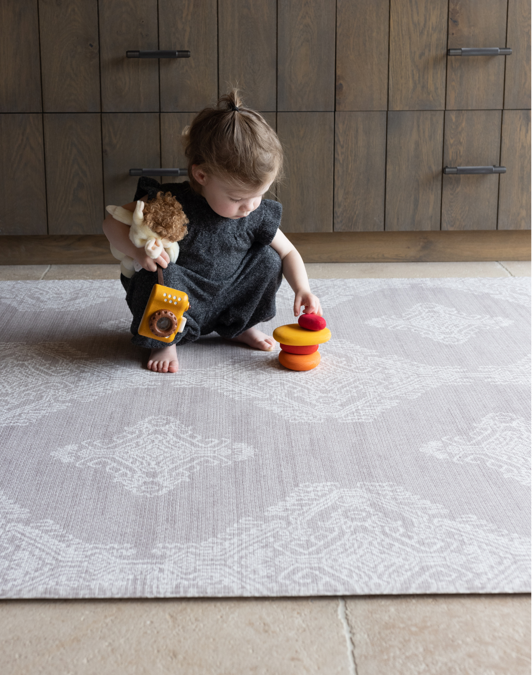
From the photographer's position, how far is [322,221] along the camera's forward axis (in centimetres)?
188

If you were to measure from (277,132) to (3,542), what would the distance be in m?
1.33

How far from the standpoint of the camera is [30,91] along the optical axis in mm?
1745

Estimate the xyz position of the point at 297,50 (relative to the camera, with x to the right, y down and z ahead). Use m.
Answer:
(0.08, -0.72, 1.75)

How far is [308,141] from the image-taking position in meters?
1.81

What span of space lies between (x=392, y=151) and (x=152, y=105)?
0.63m

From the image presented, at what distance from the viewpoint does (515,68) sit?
1.78m

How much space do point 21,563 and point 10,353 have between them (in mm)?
615

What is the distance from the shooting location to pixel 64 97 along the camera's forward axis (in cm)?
175

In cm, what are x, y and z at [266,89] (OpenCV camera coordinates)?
(0, -63, 177)

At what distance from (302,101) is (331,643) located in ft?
4.75

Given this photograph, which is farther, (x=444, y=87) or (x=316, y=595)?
(x=444, y=87)

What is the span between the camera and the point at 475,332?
1.37m

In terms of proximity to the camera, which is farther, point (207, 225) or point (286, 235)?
point (286, 235)

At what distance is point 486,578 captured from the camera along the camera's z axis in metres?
0.70

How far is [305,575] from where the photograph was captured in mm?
698

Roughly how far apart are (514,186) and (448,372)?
0.88 m

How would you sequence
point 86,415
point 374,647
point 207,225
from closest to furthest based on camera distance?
point 374,647
point 86,415
point 207,225

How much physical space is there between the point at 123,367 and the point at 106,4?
1.00m

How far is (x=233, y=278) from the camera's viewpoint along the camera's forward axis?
1.28m

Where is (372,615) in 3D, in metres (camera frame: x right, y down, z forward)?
(0.10, 0.26, 0.67)

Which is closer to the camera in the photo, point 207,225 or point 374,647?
point 374,647

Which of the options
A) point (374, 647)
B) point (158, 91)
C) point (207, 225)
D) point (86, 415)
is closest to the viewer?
point (374, 647)
